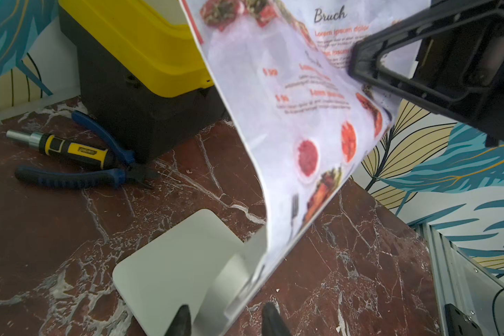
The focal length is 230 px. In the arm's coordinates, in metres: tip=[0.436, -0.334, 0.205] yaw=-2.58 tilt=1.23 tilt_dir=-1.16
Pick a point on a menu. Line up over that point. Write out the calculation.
Menu: pixel (278, 26)
Going straight down, the gripper lands at: (226, 311)
Error right in the picture: about -0.007 m (as if seen from straight overhead; perspective puts the point's pixel right of the landing spot)
Error up in the picture: about 0.091 m
Picture right, in the arm's axes = (cos(yaw), sin(yaw)) = (cos(-2.58), sin(-2.58)) = (-0.846, -0.533)
Picture up, in the arm's axes = (-sin(yaw), cos(yaw)) = (0.533, -0.846)
Move = error right * picture right + error up * picture up = -0.007 * (-0.846, -0.533) + 0.091 * (0.533, -0.846) = (0.054, -0.073) m
Target = tip + move = (0.436, -0.334) + (0.054, -0.073) = (0.490, -0.407) m
Length of the move = sqrt(0.054^2 + (-0.073)^2) = 0.091 m
Already lined up (within 0.02 m)? 0.091 >= 0.02, so no
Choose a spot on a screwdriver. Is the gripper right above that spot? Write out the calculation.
Screwdriver: pixel (51, 146)
Going straight down, the gripper lands at: (226, 311)
Error right in the picture: about -0.162 m
Error up in the picture: about 0.189 m
Picture right, in the arm's axes = (cos(yaw), sin(yaw)) = (cos(-2.58), sin(-2.58)) = (-0.846, -0.533)
Picture up, in the arm's axes = (-sin(yaw), cos(yaw)) = (0.533, -0.846)
Move = error right * picture right + error up * picture up = -0.162 * (-0.846, -0.533) + 0.189 * (0.533, -0.846) = (0.238, -0.074) m
Target = tip + move = (0.436, -0.334) + (0.238, -0.074) = (0.674, -0.408) m
Length of the move = sqrt(0.238^2 + (-0.074)^2) = 0.249 m
Lined up (within 0.02 m)? 0.249 >= 0.02, so no
